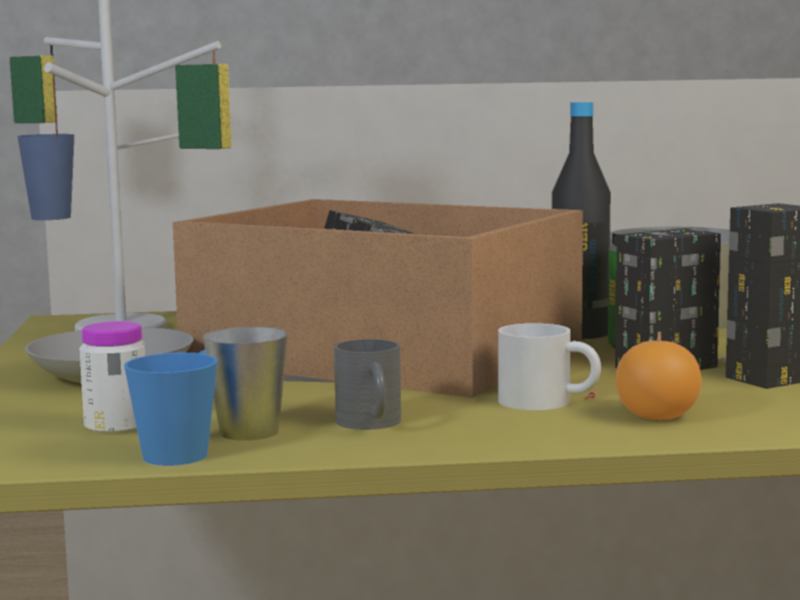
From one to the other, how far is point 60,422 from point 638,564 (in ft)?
4.366

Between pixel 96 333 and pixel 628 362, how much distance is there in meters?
0.516

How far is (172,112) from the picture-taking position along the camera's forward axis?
2.141 metres

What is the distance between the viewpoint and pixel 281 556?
2288 mm

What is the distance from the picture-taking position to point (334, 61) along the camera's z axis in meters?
3.989

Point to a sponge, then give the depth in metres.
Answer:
[32,89], 1.780 metres

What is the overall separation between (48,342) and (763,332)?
0.818 metres

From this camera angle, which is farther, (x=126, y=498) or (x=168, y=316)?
(x=168, y=316)

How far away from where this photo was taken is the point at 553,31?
13.558 ft

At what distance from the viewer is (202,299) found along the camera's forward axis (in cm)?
156.4

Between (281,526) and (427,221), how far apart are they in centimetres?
78.1

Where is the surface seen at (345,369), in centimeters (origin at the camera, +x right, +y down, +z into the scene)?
(-5.3, 6.8, 128.2)

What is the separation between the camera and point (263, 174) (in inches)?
85.54

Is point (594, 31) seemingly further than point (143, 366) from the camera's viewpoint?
Yes

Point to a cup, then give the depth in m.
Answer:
(248, 380), 1.237 m

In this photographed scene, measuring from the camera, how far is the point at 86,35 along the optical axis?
12.502 feet

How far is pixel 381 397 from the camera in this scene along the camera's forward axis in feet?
4.080

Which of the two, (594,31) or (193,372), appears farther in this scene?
(594,31)

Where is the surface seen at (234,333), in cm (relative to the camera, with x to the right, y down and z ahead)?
(-16.3, 3.3, 130.0)
